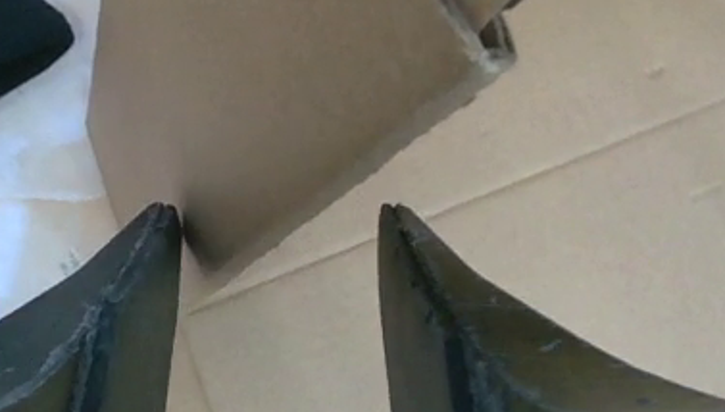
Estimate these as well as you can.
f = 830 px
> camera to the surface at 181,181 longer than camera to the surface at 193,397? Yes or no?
No
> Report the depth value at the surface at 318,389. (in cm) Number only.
23.9
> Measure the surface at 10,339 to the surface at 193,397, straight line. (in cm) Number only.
14.5
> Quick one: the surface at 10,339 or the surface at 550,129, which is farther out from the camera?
surface at 550,129
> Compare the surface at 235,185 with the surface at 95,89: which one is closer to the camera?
surface at 235,185
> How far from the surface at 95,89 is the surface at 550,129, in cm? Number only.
15.7
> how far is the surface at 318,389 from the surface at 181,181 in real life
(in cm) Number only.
10.7
